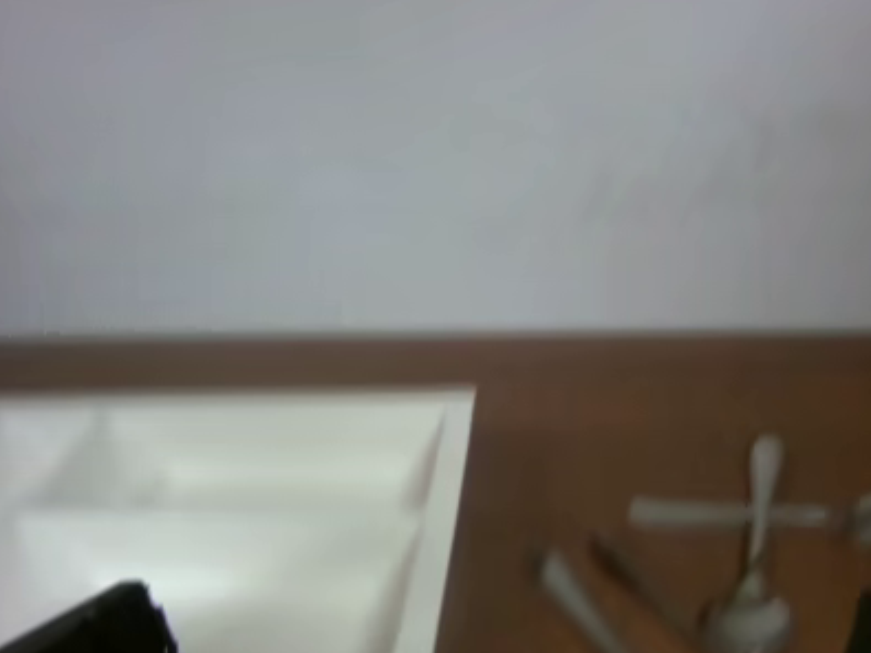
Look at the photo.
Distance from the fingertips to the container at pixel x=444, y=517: thirty centimetres.
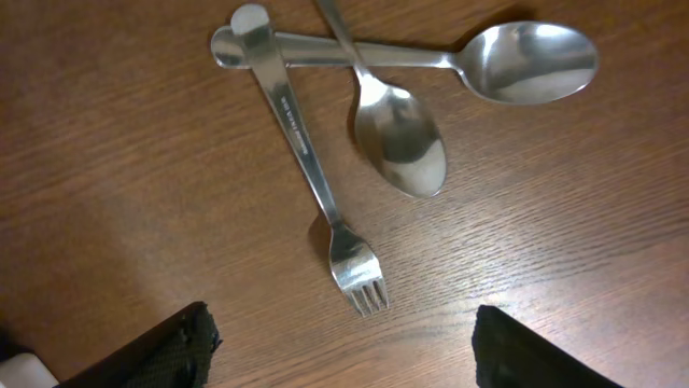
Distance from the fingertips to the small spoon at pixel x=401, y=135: eleven centimetres.
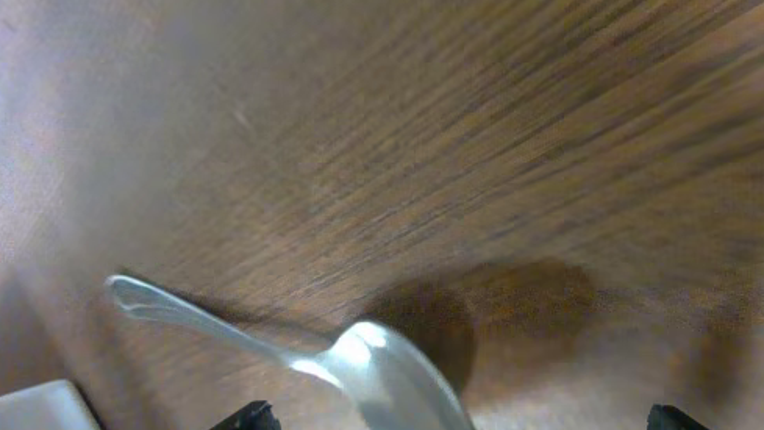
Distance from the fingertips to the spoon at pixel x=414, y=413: four centimetres.
